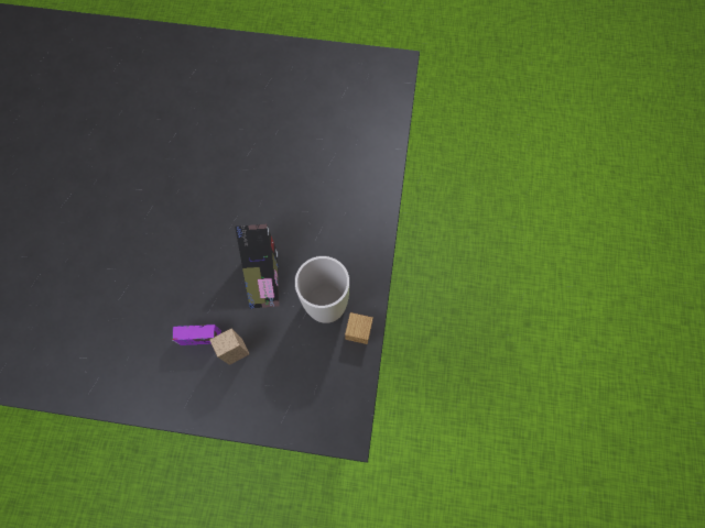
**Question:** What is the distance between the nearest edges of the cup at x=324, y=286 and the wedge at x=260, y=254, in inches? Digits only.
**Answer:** 2

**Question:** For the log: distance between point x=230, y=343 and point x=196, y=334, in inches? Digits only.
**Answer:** 4

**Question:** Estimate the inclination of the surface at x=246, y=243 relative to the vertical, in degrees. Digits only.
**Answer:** 40

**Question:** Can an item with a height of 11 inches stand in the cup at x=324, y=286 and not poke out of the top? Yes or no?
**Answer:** No.

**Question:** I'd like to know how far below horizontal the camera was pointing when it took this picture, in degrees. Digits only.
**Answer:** 70

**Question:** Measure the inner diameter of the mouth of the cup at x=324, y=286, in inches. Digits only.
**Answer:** 3

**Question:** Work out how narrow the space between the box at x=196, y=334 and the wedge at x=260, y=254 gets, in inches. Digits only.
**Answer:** 3

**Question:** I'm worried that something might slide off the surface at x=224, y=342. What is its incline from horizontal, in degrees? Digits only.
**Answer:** 0

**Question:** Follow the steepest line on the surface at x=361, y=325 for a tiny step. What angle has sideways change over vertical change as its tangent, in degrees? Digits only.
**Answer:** 90

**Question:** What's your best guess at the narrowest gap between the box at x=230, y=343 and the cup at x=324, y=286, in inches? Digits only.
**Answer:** 5

